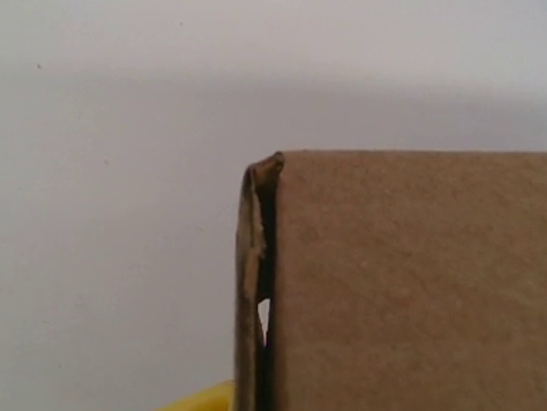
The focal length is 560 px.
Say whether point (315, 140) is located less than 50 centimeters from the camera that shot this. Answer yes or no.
yes
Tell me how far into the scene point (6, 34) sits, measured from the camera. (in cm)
25.7
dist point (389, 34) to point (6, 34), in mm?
210
